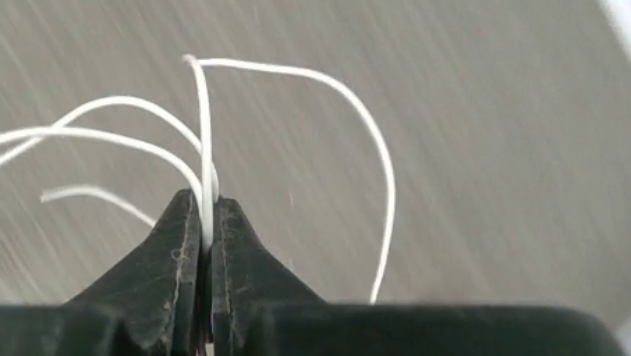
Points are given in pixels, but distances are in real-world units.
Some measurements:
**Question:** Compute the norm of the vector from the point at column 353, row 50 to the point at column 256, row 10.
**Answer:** 8.5 cm

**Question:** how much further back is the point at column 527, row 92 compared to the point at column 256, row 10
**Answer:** 11.4 cm

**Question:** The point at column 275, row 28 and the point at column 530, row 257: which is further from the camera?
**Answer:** the point at column 530, row 257

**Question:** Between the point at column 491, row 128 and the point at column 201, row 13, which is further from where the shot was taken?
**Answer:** the point at column 491, row 128

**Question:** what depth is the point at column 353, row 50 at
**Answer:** 48.4 cm

